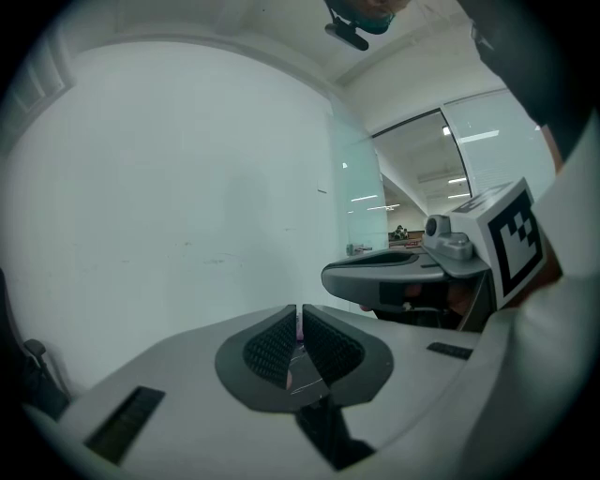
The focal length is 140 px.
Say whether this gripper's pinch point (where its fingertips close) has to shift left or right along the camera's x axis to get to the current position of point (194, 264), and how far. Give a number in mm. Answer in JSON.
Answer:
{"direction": "left", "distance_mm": 433}

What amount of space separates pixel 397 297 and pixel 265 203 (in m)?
0.684

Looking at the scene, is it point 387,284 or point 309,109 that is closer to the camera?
point 387,284

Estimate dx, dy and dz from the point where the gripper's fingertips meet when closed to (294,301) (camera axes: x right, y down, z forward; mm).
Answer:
(-36, 309, 653)

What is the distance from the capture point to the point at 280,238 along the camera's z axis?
73.4cm

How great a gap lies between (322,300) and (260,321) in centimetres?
89.8

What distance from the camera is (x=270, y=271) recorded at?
2.272ft

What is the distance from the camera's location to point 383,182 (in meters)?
2.347

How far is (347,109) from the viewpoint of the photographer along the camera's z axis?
1148 mm

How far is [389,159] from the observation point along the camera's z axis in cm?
196.9

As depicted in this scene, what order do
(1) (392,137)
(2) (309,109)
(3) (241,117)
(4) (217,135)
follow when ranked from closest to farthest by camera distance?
(4) (217,135)
(3) (241,117)
(2) (309,109)
(1) (392,137)

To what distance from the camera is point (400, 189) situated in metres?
2.578

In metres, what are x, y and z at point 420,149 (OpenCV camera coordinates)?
(1.783, -1.306, 1.507)

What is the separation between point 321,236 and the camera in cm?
89.4

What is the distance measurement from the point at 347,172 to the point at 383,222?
2.288 ft

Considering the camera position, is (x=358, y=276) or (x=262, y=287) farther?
(x=262, y=287)

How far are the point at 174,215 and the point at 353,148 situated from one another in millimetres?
1407

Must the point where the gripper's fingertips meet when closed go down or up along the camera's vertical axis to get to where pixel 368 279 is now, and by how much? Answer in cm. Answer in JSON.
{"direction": "up", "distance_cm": 2.1}

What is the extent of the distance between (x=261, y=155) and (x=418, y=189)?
4.069 meters

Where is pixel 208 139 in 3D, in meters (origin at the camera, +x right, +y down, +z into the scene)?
(-0.422, -0.457, 0.510)

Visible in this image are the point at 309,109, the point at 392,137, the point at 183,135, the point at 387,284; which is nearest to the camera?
the point at 387,284

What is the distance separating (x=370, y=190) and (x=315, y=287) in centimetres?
101.7

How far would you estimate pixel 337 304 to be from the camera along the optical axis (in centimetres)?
97.1

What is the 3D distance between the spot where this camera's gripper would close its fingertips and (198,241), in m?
0.578

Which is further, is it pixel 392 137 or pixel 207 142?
pixel 392 137

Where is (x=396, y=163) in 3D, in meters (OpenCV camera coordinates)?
(1.711, -1.319, 2.062)

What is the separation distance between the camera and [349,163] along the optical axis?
3.518ft
